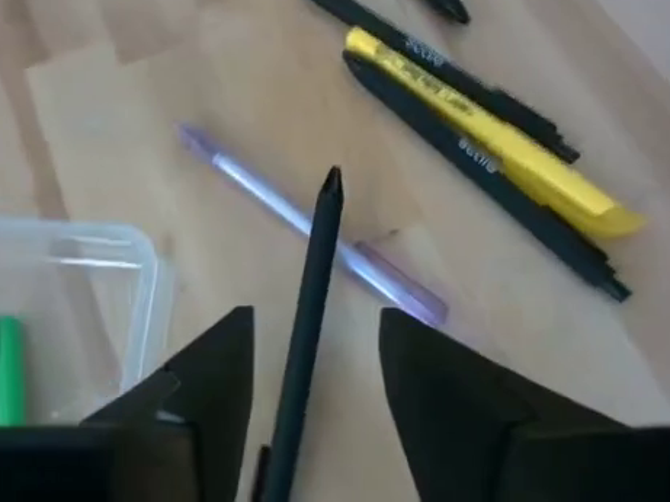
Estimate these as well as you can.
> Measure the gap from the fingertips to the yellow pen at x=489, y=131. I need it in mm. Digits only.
124
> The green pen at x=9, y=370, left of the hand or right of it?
left
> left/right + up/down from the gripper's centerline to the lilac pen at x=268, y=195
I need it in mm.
13 left, 7 up
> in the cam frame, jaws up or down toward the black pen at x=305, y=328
down
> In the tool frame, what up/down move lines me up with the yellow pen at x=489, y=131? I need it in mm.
34 up
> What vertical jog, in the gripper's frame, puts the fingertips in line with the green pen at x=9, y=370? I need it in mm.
50 down
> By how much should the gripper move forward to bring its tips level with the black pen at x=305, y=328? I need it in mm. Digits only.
54
